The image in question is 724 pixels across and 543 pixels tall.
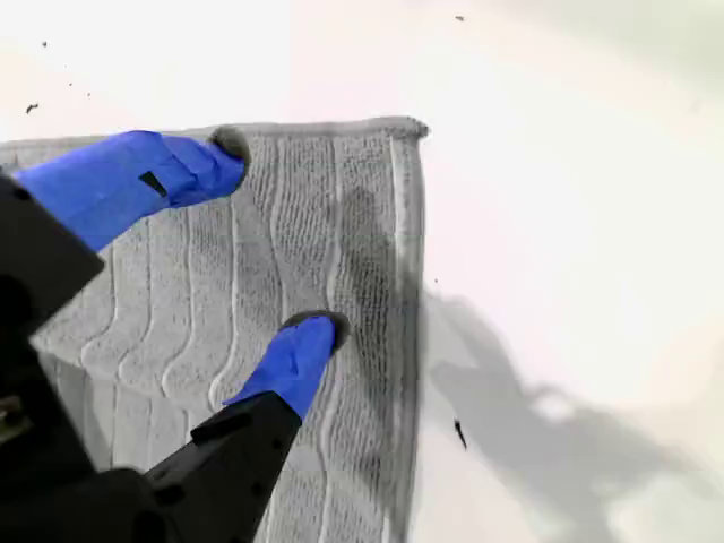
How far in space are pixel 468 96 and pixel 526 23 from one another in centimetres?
2.2

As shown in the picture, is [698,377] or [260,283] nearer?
[698,377]

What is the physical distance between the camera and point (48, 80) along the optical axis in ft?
0.877

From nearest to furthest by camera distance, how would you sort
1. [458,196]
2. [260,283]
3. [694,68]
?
[694,68] < [458,196] < [260,283]

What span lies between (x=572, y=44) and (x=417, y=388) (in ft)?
0.348

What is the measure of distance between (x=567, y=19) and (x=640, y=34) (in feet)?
0.058

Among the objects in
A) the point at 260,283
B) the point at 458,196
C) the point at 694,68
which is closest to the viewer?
the point at 694,68

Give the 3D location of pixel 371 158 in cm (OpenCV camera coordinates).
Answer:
(0.2, -3.5, 15.9)

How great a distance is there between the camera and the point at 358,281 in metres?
0.168

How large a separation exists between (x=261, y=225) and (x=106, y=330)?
105 mm

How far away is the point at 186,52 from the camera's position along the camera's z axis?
20.5 cm

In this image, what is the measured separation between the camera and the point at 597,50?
124 millimetres

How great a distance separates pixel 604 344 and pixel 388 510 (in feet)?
0.306

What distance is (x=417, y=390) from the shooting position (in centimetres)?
16.3

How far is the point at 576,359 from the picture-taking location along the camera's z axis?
13.6cm

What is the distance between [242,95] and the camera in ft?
0.624

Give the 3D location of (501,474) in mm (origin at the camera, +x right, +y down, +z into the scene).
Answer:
(40, 60, 152)

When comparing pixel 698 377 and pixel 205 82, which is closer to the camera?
pixel 698 377

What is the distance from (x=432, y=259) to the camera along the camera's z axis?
0.508ft

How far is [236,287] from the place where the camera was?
0.199m

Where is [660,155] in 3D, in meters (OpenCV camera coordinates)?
(0.069, -0.027, 0.120)

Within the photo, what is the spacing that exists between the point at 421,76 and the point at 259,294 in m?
0.097

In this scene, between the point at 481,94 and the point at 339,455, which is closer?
the point at 481,94
